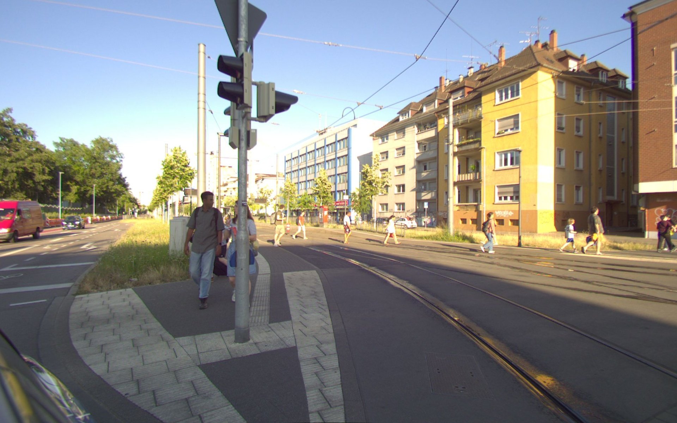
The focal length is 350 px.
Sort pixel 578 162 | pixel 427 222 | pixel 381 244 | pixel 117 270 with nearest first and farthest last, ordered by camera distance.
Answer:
pixel 117 270 < pixel 381 244 < pixel 578 162 < pixel 427 222

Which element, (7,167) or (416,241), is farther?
(7,167)

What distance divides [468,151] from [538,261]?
99.6 ft

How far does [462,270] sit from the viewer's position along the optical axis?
29.7 ft

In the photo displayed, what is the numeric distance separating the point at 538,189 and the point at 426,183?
63.2ft

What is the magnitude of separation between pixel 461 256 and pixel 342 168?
57682 millimetres

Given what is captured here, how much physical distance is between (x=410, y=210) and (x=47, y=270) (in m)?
46.0

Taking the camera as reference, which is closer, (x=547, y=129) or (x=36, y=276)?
(x=36, y=276)

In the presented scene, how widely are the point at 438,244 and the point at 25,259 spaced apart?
1675cm

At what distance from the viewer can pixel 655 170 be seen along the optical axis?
2507cm

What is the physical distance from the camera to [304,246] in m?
16.3

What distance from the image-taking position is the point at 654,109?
2518cm

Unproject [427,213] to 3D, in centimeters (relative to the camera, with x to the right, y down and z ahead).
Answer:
(1297, 40, 4829)

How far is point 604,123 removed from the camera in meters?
37.0

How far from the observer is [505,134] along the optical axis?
34897 mm

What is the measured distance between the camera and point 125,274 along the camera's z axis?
798 centimetres

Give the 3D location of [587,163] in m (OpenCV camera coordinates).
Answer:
(25.92, -4.64, 35.89)

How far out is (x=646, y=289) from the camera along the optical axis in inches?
269

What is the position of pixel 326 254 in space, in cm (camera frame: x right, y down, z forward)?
(-24, 157, 1288)

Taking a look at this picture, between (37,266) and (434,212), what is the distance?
141ft

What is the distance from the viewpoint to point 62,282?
7688 millimetres

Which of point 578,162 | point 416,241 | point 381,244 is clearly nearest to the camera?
point 381,244

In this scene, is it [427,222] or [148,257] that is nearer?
[148,257]
